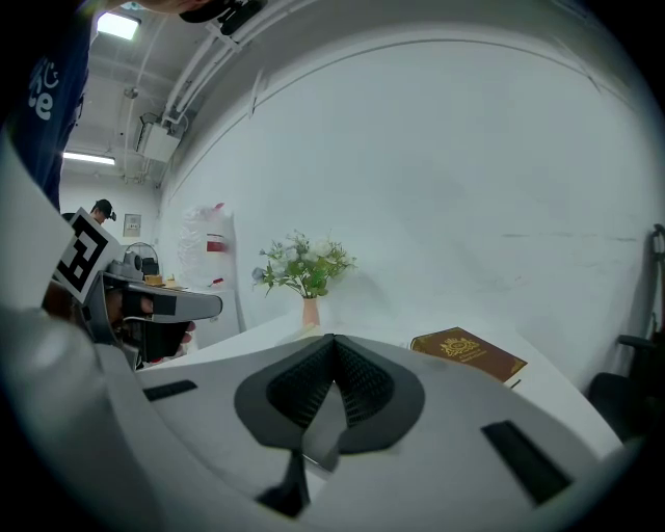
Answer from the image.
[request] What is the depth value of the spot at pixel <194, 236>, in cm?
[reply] 71 cm
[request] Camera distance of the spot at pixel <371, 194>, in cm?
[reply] 53 cm
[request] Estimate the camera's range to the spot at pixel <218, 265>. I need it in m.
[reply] 0.83 m
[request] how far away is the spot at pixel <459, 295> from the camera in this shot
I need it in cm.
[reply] 41 cm
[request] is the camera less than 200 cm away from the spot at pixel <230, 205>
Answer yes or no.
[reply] yes
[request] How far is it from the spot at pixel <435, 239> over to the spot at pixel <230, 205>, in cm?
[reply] 118 cm
